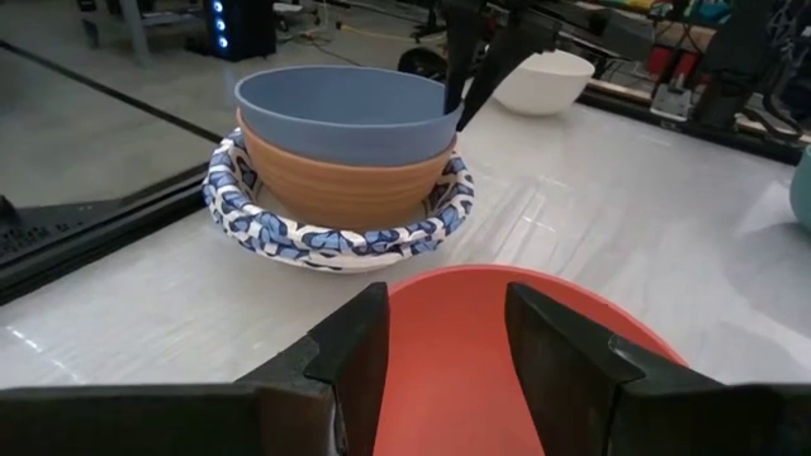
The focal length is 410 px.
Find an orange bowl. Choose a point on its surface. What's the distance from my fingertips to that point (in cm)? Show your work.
Where the fingertips would meet: pixel (447, 300), depth ≈ 11.0 cm
Orange bowl: pixel (341, 185), depth ≈ 24.5 cm
Forward = object depth - fingertip depth = 24.5 - 11.0 = 13.5 cm
Right of the fingertips ≈ -5.0 cm
Down from the fingertips ≈ -4.5 cm
Distance = sqrt(forward^2 + right^2 + down^2) = sqrt(13.5^2 + (-5.0)^2 + (-4.5)^2) = 15.1 cm
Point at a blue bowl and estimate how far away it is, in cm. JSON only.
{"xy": [345, 112], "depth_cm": 33.7}
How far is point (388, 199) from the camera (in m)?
0.259
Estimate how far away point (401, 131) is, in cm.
23.4
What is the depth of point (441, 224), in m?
0.265
